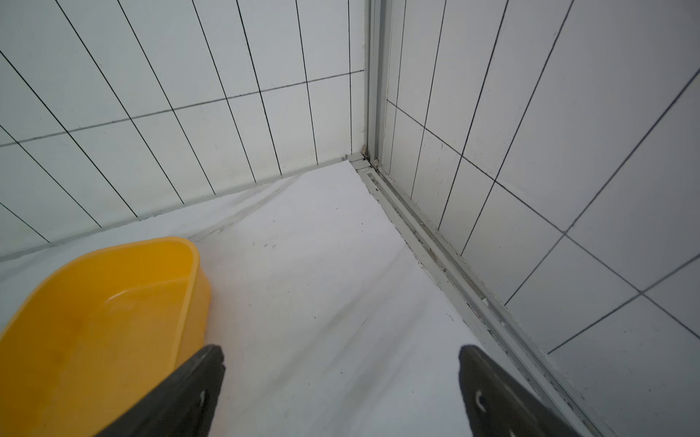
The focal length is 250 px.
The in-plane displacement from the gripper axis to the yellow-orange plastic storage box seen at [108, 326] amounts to 27.1 cm left and 14.3 cm down.
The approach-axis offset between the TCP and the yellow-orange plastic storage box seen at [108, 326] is 13.6 cm.
